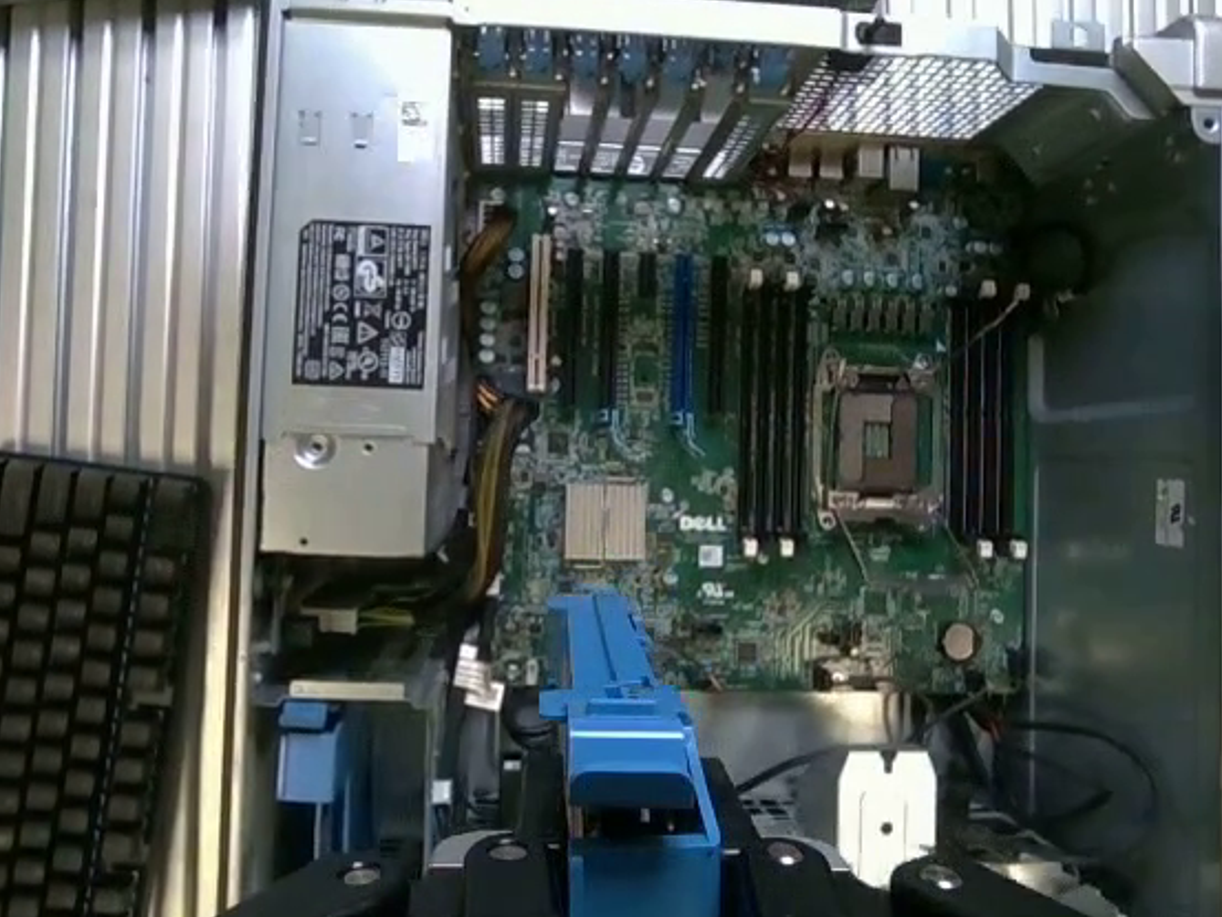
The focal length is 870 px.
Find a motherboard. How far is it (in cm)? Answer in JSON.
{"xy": [774, 447], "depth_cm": 49.2}
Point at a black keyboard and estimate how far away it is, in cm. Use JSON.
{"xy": [78, 564], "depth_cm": 45.3}
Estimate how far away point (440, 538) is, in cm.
37.1
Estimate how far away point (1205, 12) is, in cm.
54.6
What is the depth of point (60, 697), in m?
0.450
